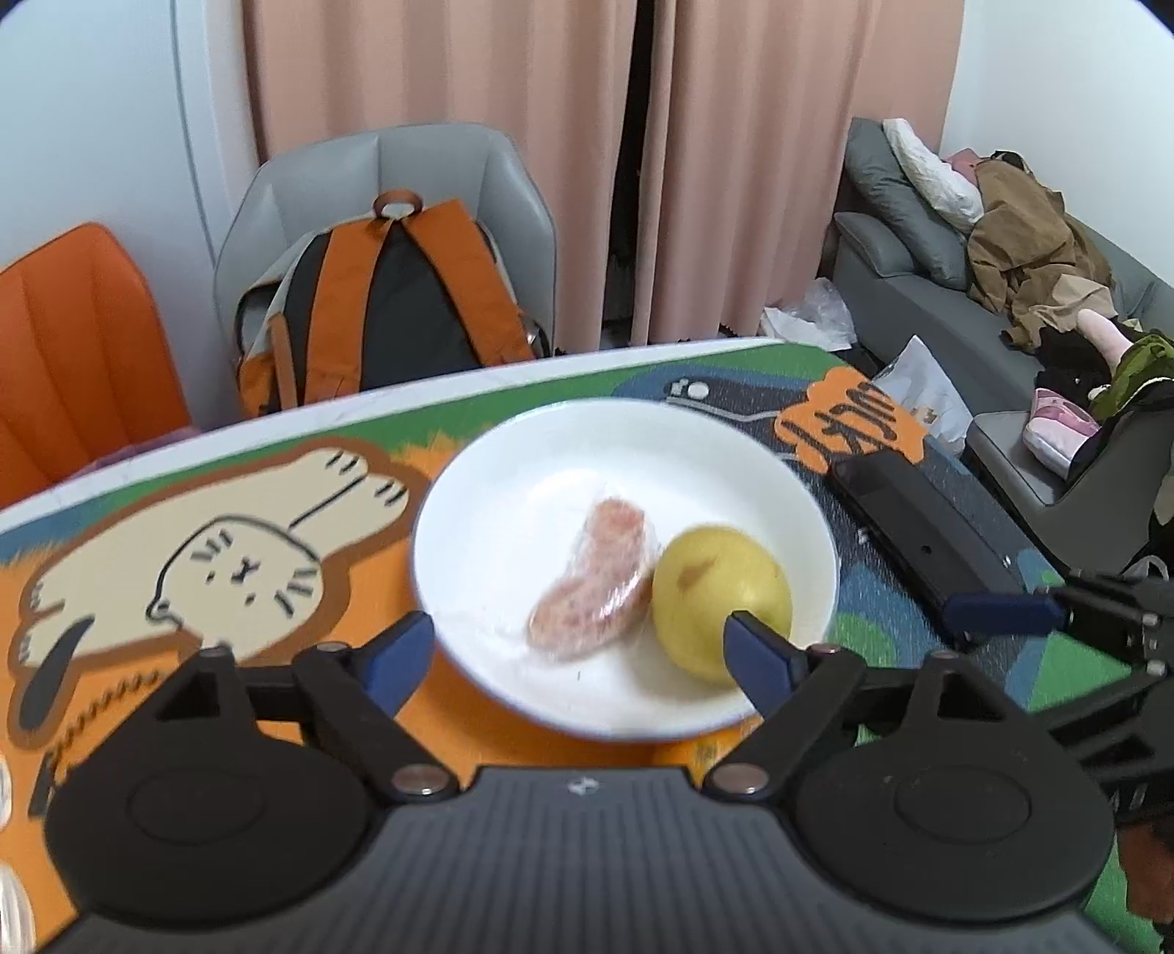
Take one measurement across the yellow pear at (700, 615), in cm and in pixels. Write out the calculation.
True span ~ 6.0 cm
Endpoints: (662, 649), (771, 553)
Apparent span = sqrt((771 - 662)**2 + (649 - 553)**2) = 145 px
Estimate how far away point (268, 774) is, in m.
0.05
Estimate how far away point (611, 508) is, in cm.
29.1
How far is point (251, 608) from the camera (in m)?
0.26
